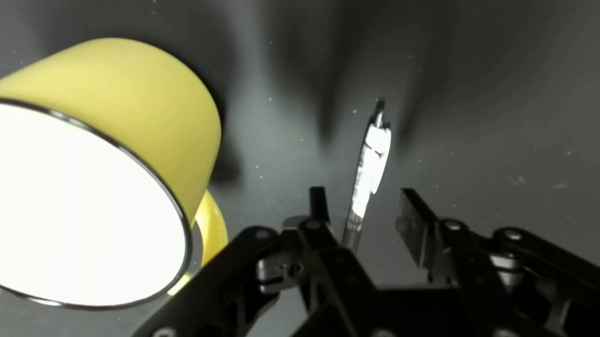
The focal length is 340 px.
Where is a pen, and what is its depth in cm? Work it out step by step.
Location: (368, 173)
Edge pixels: (356, 173), (381, 179)
Apparent span = √((381 − 356)² + (179 − 173)²) = 26 px
Actual span ≈ 1.6 cm
Distance = focal length × actual span ÷ apparent span = 340 × 1.6 ÷ 26 = 20.9 cm
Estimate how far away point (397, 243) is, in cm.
24.9
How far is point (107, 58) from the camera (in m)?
0.14
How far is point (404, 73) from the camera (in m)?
0.17
